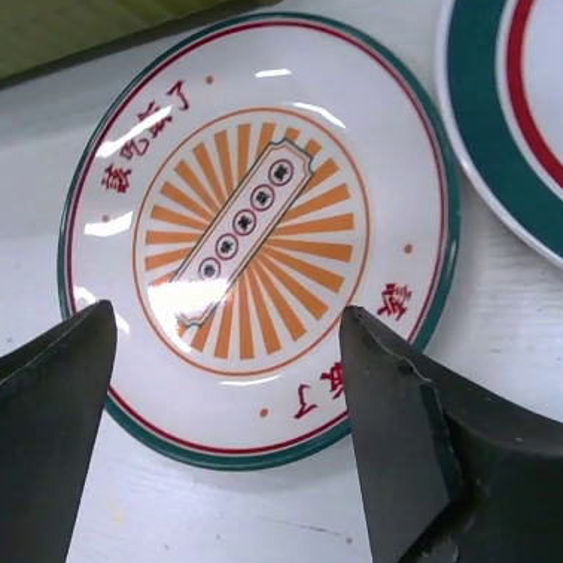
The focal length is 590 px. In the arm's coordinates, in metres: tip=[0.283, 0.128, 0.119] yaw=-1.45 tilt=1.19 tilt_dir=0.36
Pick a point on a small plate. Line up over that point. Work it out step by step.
Small plate: pixel (265, 183)
Where the gripper would land: (361, 349)
Error right in the image ≈ -0.041 m
Error up in the image ≈ 0.076 m
Image right, in the arm's axes = (cos(yaw), sin(yaw)) = (cos(-1.45), sin(-1.45)) = (0.121, -0.993)
Image up, in the arm's axes = (-sin(yaw), cos(yaw)) = (0.993, 0.121)
Move = error right × image right + error up × image up = -0.041 × (0.121, -0.993) + 0.076 × (0.993, 0.121) = (0.071, 0.050) m
Goal = tip + move = (0.283, 0.128) + (0.071, 0.050) = (0.354, 0.178) m
Length of the move = √(0.071² + 0.050²) = 0.087 m
Lined up before the move (within 0.02 m)? 0.087 ≥ 0.02, so no
